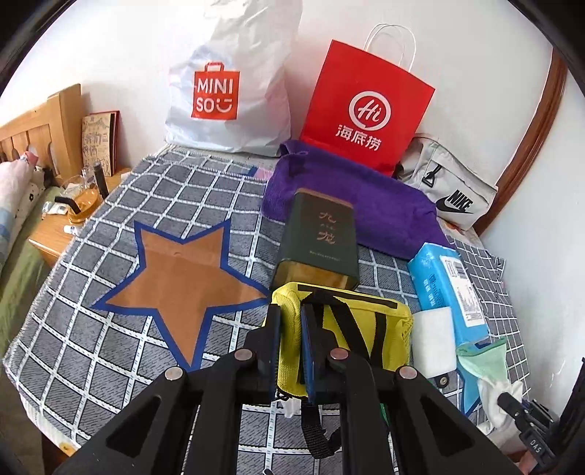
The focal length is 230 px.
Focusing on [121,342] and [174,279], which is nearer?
[121,342]

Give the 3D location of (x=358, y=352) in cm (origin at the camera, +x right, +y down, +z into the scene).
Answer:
(3.9, 5.5, 11.3)

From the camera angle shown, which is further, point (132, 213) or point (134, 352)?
point (132, 213)

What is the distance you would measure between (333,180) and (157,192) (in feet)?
1.038

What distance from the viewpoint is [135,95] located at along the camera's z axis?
40.1 cm

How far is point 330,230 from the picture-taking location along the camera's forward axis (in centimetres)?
23.2

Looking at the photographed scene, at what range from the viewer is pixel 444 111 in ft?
1.332

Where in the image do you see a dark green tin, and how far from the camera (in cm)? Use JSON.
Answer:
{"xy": [321, 237], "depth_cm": 22.1}

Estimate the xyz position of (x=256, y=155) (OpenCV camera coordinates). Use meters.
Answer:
(-0.063, -0.194, 0.412)

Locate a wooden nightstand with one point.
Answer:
(55, 230)

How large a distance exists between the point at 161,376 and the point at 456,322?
0.293 metres

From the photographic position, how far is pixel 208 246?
25.1 cm

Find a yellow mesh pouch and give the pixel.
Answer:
(351,329)

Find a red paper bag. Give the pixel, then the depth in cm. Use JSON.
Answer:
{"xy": [365, 109], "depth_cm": 35.4}

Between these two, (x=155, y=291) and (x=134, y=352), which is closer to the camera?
(x=134, y=352)

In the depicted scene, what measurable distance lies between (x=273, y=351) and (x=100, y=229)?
0.904 feet

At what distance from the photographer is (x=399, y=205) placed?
17.11 inches

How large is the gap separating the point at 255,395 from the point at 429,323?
22.6 cm

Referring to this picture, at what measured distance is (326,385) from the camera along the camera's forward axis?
0.213 feet

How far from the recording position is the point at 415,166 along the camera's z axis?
1.464 ft

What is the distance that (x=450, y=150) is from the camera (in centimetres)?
38.9
